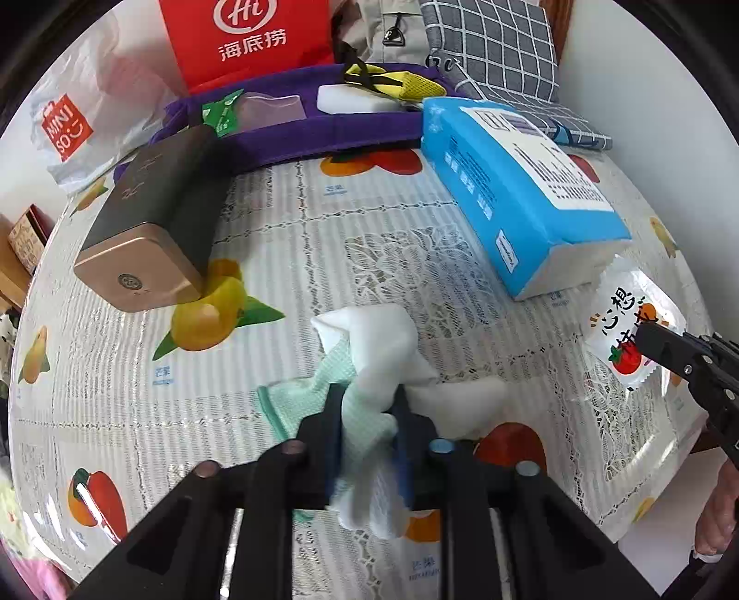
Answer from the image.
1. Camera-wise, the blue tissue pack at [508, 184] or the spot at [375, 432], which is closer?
the spot at [375, 432]
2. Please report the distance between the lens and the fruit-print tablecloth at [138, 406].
12.4cm
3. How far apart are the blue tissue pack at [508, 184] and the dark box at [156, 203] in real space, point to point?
18.1cm
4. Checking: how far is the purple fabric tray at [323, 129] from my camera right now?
18.5cm
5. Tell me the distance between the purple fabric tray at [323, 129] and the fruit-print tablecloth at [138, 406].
23.5cm
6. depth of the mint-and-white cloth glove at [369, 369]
11.0cm
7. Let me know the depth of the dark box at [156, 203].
10.9cm
